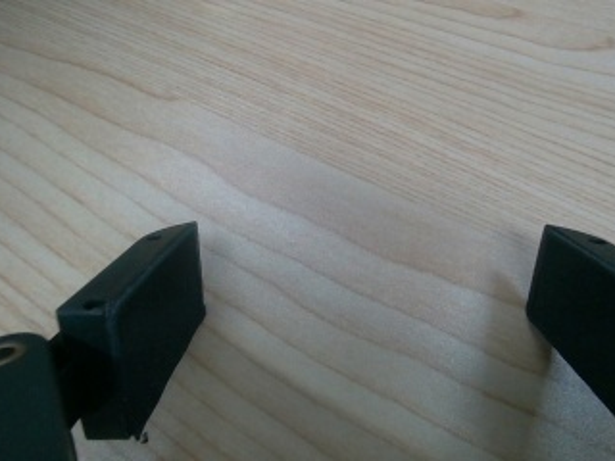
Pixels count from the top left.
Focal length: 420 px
What depth does the camera see the surface at x=583, y=68 at?
Answer:
Roughly 5.4 in.
From the camera's point of view, which is nearer: the surface at x=172, y=60 or the surface at x=302, y=241?
Answer:
The surface at x=302, y=241.
I'm trying to figure out if the surface at x=177, y=25 or the surface at x=325, y=337 is closer to the camera. Which?
Answer:
The surface at x=325, y=337.
Say how far the surface at x=177, y=25 is from the surface at x=325, y=337.
Answer:
Roughly 4.9 in.
If I'm looking through this camera, how far away is the surface at x=29, y=244?
Answer:
Roughly 4.5 in.
For this image, determine the depth of the surface at x=521, y=118.
Answer:
Roughly 5.0 in.
